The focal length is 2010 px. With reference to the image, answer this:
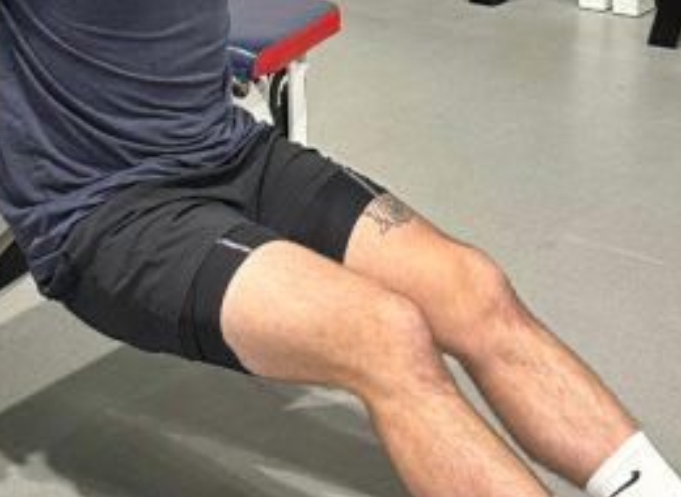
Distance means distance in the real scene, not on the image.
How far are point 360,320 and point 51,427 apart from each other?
88 cm

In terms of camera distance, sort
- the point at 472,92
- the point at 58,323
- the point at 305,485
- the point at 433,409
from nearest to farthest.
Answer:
the point at 433,409, the point at 305,485, the point at 58,323, the point at 472,92

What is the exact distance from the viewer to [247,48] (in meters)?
3.08

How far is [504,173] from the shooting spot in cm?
392

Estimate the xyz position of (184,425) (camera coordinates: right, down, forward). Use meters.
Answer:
(-0.23, 0.26, 2.92)

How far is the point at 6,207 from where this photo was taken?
253cm

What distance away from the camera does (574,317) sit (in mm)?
3257

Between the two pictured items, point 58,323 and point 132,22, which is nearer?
point 132,22

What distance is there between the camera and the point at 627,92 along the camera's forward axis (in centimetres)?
442

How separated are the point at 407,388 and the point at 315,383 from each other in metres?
0.13

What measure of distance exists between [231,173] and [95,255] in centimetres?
24

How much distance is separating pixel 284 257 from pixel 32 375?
91 centimetres

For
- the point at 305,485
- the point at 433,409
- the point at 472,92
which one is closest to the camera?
the point at 433,409

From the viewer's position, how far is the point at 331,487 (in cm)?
274

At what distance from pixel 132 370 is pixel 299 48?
58cm

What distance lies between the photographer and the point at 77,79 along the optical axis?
2465 mm

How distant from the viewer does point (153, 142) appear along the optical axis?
2.50 m

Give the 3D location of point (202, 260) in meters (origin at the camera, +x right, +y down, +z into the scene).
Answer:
(-0.16, 0.01, 2.33)

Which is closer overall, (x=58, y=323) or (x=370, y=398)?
(x=370, y=398)

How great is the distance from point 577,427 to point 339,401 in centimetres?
76

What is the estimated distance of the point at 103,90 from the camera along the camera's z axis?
2.47 metres

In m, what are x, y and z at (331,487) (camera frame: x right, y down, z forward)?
(-0.01, 0.32, 2.74)

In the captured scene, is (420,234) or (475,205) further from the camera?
(475,205)
